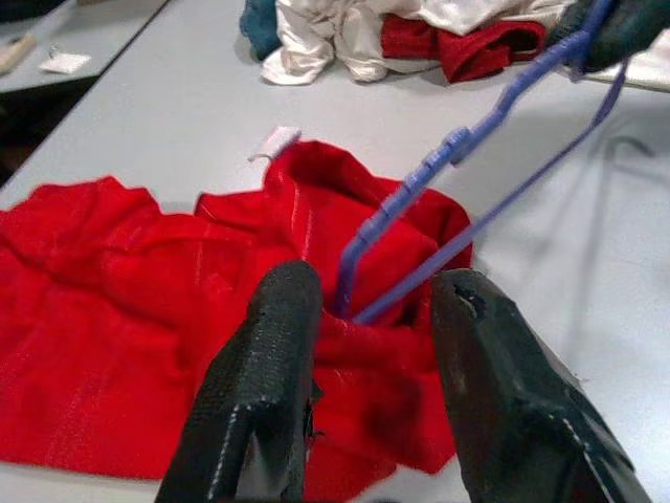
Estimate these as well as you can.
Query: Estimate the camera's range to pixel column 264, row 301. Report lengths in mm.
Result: That's 76 mm.
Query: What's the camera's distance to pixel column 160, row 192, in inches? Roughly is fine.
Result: Estimated at 16 in.
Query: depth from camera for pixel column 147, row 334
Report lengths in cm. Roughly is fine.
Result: It's roughly 29 cm from the lens.
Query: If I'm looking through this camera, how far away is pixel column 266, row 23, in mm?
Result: 548 mm, roughly.
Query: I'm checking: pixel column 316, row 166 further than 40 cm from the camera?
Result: nope
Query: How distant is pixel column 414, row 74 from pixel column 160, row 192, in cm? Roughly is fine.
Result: Around 29 cm.
